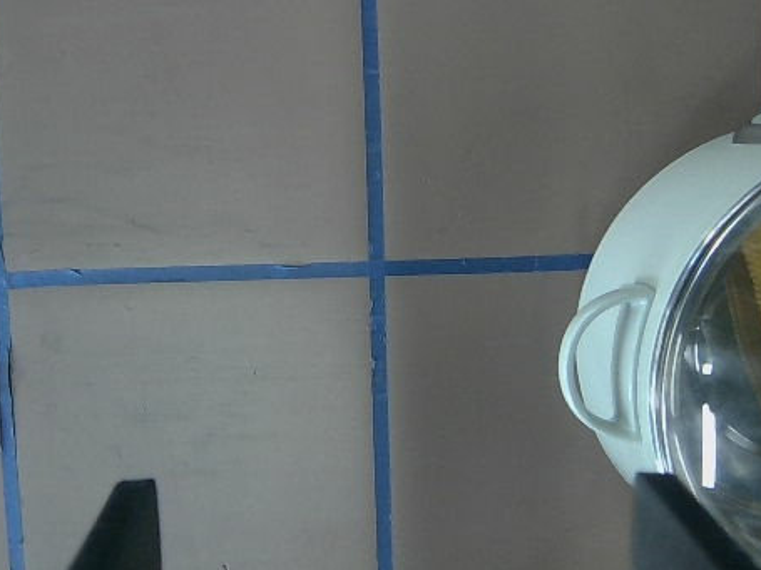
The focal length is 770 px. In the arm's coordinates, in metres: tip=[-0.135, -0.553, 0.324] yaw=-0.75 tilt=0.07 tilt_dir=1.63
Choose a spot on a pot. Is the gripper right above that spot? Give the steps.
Pot: at (644, 246)
Where the gripper would land: (375, 277)
Offset right in the image ≈ 0.133 m
Offset up in the image ≈ 0.027 m
Image right, in the arm's axes = (cos(yaw), sin(yaw)) = (cos(-0.75), sin(-0.75)) = (0.732, -0.682)
Image up, in the arm's axes = (-sin(yaw), cos(yaw)) = (0.682, 0.732)
Move = offset right * image right + offset up * image up = 0.133 * (0.732, -0.682) + 0.027 * (0.682, 0.732) = (0.116, -0.071) m
Goal = tip + move = (-0.135, -0.553) + (0.116, -0.071) = (-0.019, -0.624) m
Distance to move = sqrt(0.116^2 + (-0.071)^2) = 0.136 m
Lined up (within 0.02 m)? 0.136 >= 0.02, so no
